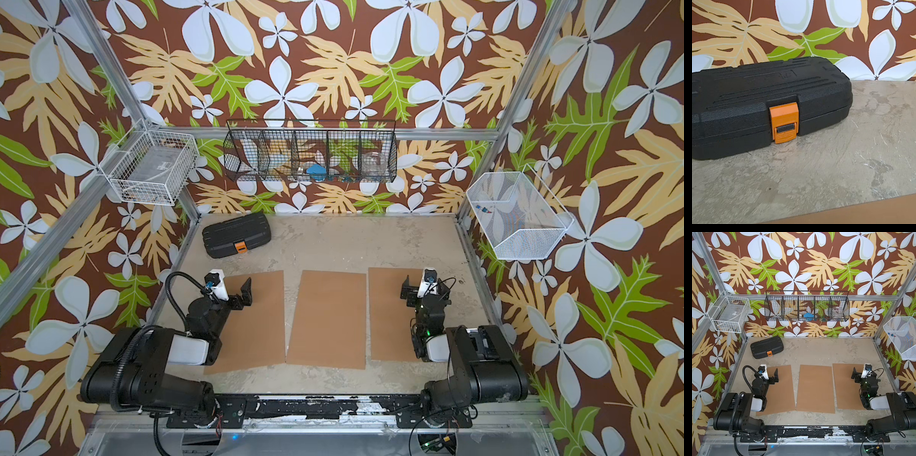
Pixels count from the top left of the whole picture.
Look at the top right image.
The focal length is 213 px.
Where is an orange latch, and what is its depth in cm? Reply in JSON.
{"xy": [784, 122], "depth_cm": 28.0}
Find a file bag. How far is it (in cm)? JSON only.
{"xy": [761, 102], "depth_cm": 26.9}
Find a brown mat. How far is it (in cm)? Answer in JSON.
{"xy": [821, 213], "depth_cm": 22.1}
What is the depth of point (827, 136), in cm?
32.6
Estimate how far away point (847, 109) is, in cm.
33.9
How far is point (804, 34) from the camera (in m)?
0.476
